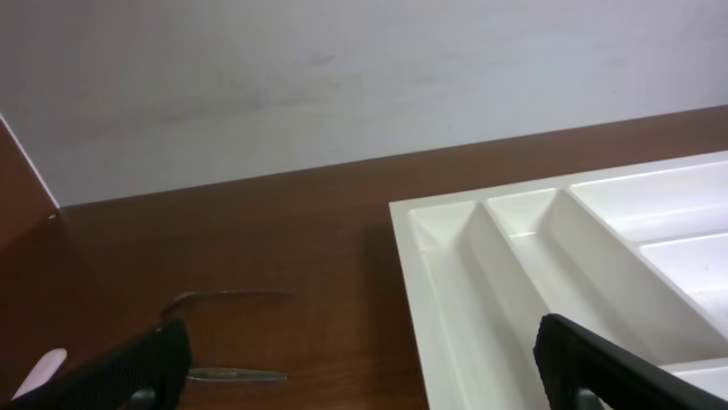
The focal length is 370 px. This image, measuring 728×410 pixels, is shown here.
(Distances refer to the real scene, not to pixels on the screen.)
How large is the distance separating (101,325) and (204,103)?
344 millimetres

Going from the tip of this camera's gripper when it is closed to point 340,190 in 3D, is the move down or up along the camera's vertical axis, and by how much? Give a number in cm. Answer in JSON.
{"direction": "up", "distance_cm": 5.6}

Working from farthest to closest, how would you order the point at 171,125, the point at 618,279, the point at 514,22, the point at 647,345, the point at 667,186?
the point at 171,125, the point at 514,22, the point at 667,186, the point at 618,279, the point at 647,345

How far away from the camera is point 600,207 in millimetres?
384

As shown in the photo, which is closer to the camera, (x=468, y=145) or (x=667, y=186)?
(x=667, y=186)

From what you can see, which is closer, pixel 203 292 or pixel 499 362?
pixel 499 362

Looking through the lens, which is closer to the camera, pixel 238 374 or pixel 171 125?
pixel 238 374

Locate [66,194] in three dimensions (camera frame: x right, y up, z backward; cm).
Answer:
(-52.2, 2.1, -63.6)

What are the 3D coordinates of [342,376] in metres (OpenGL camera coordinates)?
(-0.018, -0.134, -0.291)

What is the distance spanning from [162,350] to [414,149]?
56.9 cm

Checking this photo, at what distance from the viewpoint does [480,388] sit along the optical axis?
0.887 ft

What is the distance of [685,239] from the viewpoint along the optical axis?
0.298 metres

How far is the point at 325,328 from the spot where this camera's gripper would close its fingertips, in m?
0.254

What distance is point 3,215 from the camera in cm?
56.0

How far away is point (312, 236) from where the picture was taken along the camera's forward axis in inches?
18.22

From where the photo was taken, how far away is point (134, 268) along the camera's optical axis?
17.95 inches

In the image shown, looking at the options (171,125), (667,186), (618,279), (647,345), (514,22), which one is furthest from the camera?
(171,125)

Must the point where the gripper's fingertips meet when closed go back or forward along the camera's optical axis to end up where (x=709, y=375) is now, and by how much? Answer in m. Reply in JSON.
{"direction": "forward", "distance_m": 0.121}

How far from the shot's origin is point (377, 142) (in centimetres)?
61.5

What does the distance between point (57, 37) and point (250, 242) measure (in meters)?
0.413

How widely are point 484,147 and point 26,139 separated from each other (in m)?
0.739

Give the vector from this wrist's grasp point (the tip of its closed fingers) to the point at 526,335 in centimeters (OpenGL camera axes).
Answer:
(13.0, -7.0, -20.0)

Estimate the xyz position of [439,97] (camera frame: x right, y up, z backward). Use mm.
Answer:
(116, 171, -583)

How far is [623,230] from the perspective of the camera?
0.378 metres

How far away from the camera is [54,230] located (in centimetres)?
57.9

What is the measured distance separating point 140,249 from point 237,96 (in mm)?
262

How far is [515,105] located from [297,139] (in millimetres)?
358
